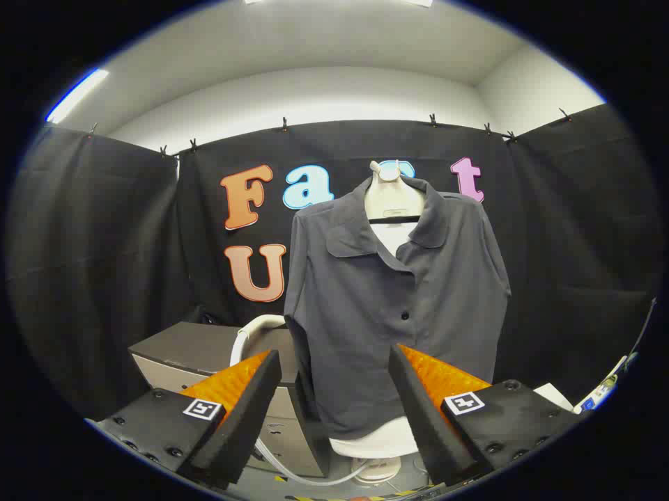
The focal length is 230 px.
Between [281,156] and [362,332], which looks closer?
[362,332]

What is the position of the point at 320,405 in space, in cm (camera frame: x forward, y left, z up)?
(38.3, 2.9, -38.2)

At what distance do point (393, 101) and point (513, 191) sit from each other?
956 mm

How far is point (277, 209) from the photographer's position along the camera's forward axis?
1093mm

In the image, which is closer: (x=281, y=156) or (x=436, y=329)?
(x=436, y=329)

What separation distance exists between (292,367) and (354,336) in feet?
0.625

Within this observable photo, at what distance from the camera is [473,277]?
40.1 centimetres

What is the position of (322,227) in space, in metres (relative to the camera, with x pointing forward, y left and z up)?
(0.446, 0.024, 0.051)

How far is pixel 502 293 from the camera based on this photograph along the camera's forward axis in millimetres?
366

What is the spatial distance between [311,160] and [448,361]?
111.2 cm

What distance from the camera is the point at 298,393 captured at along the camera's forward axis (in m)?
0.397

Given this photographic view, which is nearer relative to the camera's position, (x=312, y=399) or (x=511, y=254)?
(x=312, y=399)

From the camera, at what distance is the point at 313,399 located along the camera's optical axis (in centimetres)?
42.2

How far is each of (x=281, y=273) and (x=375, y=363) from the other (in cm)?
78.5

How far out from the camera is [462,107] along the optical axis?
106.4cm

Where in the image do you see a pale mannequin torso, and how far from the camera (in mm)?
(393, 198), 439 mm

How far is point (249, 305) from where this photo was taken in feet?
3.797

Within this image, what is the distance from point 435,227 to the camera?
405 millimetres

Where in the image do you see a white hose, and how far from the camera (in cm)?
[238, 345], 48.9 cm
